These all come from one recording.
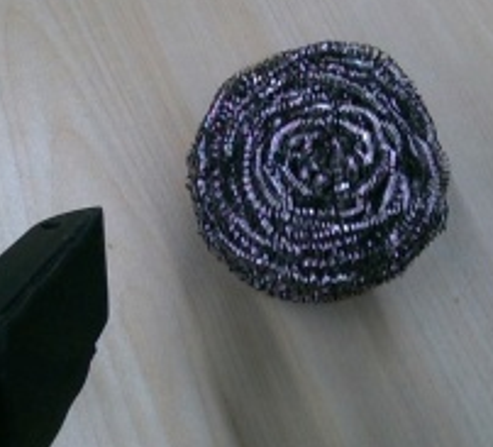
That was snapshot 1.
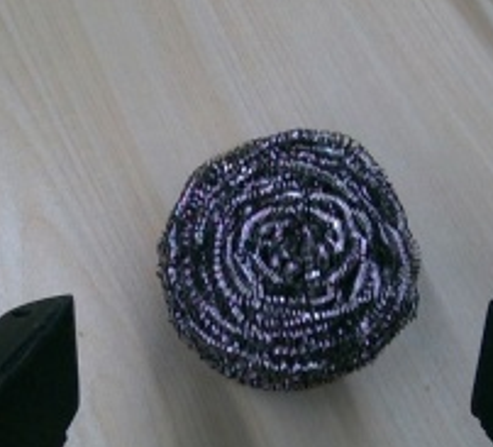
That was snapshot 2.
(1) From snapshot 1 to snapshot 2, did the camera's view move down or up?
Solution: Up
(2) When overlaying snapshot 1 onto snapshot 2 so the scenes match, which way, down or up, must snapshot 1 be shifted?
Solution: Down
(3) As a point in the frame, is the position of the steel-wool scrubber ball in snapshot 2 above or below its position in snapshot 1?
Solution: Below
